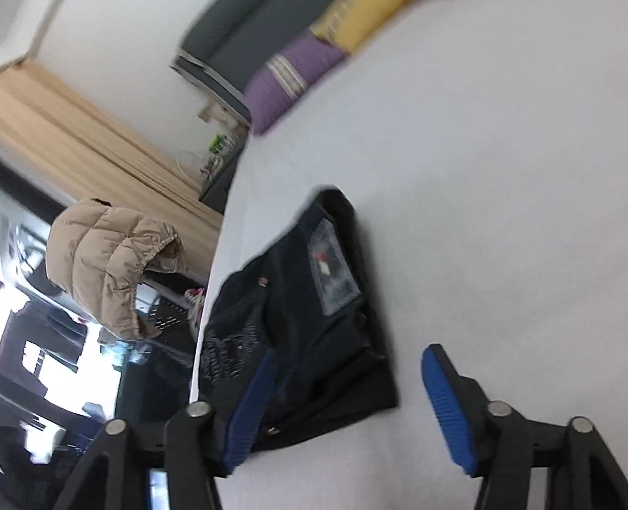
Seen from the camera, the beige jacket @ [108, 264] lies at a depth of 101.0 cm.
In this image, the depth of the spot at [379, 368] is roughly 18.8 cm.
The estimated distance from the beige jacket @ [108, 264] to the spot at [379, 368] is 118.5 cm.
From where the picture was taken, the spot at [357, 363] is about 18.8 cm away.
